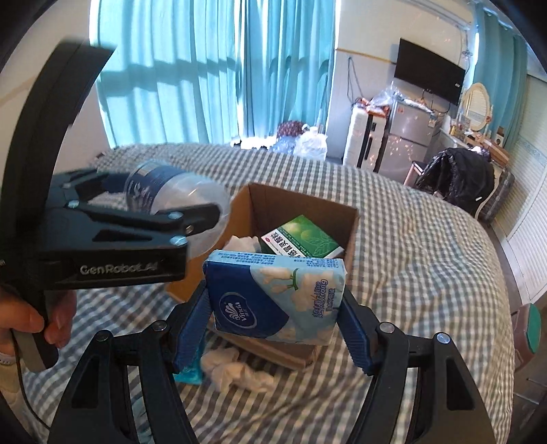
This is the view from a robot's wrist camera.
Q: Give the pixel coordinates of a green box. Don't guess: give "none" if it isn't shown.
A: [301, 239]
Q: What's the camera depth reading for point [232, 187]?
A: Roughly 48.7 cm.
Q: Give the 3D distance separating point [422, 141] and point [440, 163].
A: Roughly 68.6 cm.
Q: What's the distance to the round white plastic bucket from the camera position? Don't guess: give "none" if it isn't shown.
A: none
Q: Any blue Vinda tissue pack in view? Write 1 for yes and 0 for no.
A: 1
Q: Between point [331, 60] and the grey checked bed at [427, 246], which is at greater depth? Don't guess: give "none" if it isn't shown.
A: Point [331, 60].
